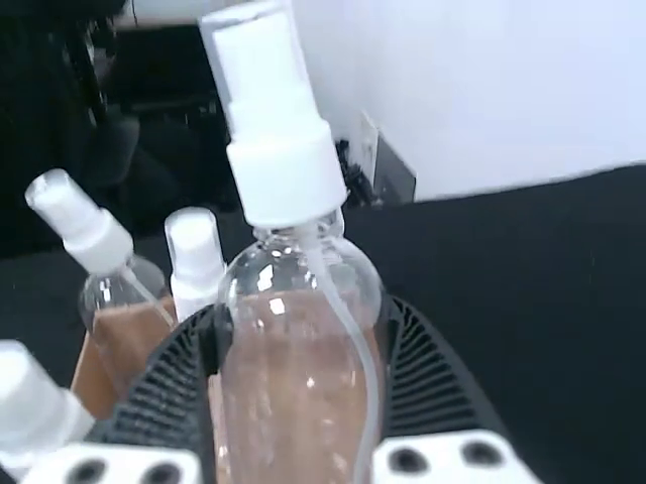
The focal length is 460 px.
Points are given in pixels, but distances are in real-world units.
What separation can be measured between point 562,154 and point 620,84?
0.139 m

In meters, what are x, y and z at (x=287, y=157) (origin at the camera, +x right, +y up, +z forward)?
(-0.006, 0.018, 0.100)

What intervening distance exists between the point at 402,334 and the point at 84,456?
0.072 meters

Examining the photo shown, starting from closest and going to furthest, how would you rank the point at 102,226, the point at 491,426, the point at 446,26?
the point at 491,426
the point at 102,226
the point at 446,26

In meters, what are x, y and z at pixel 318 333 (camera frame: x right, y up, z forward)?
(0.000, -0.023, 0.112)

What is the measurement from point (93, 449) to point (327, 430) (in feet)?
0.194

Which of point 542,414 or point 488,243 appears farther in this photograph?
point 488,243

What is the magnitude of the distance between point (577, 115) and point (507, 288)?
42.1cm

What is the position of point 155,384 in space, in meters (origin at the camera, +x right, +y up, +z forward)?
(-0.034, -0.031, 0.098)

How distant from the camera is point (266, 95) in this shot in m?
0.097

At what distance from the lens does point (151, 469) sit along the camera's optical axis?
0.074 m

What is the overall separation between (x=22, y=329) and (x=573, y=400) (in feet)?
1.197

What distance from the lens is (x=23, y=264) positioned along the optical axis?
1.257 feet

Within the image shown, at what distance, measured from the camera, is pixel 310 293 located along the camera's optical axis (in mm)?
111

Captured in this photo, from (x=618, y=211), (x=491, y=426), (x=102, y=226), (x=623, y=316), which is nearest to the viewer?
(x=491, y=426)

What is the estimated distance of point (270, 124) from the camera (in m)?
0.099

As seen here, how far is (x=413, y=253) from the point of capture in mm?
379

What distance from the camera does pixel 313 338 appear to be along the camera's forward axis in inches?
4.43

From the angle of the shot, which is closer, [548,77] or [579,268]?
[579,268]

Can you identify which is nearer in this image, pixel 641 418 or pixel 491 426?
pixel 491 426

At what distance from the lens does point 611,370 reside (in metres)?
0.290

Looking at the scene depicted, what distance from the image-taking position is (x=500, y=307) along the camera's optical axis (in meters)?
0.333

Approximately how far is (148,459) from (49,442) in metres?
0.119
